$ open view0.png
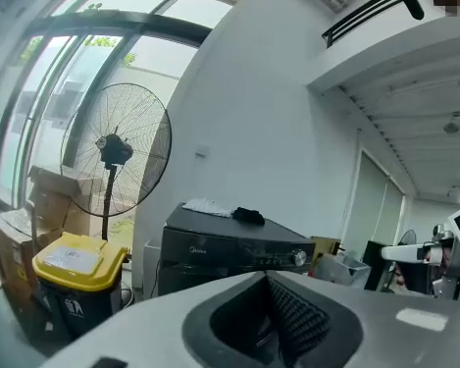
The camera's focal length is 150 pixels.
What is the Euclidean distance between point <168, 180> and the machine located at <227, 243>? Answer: Best guess: 890 mm.
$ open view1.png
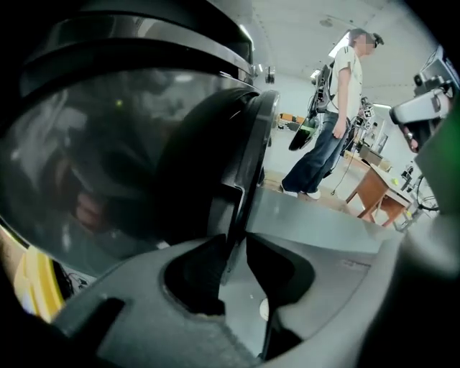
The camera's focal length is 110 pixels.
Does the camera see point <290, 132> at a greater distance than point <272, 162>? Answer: Yes
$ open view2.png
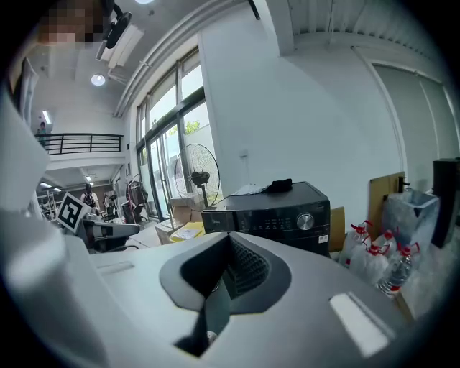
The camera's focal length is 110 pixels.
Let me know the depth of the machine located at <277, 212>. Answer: About 384 mm from the camera.
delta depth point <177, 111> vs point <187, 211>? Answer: Roughly 510 mm farther from the camera.
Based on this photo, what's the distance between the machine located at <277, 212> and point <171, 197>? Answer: Roughly 2768 mm.
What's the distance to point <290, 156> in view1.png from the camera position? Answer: It's 2263 mm away.
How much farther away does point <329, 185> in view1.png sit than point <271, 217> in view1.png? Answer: Point <329, 185> in view1.png sits 669 mm further back.
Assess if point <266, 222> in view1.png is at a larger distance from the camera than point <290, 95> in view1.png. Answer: No
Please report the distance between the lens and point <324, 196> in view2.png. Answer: Roughly 345 mm from the viewpoint.
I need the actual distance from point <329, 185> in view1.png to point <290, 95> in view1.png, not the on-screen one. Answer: 4738 mm
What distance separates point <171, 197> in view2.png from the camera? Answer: 2573 mm or so.
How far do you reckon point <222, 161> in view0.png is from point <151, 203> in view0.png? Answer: Around 651 mm.
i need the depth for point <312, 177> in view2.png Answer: 936 mm or so.
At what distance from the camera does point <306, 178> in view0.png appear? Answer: Looks like 1451 mm.
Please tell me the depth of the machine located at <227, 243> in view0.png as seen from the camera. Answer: I'd estimate 428 mm.
